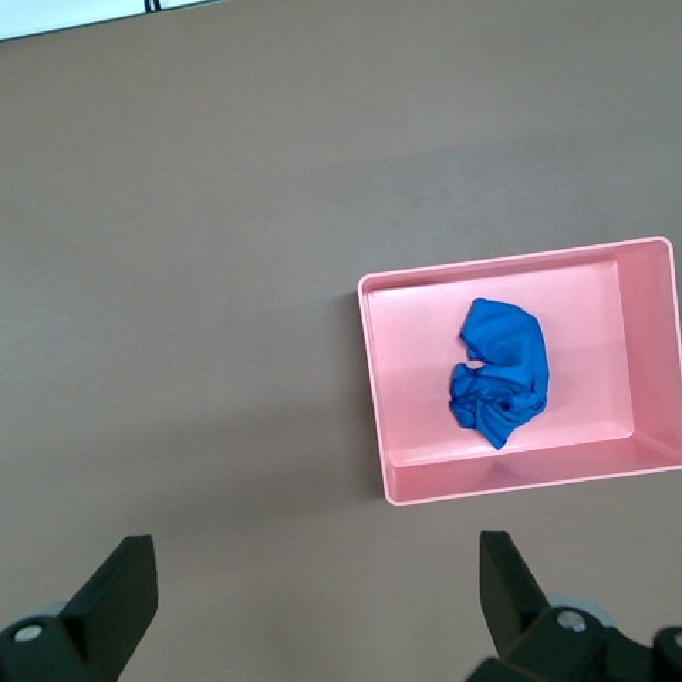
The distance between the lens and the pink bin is 0.664 metres.
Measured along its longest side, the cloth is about 0.160 metres.
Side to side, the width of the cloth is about 0.106 metres.
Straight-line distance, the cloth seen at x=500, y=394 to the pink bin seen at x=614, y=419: 0.159 metres.
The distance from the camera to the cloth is 0.623 metres.
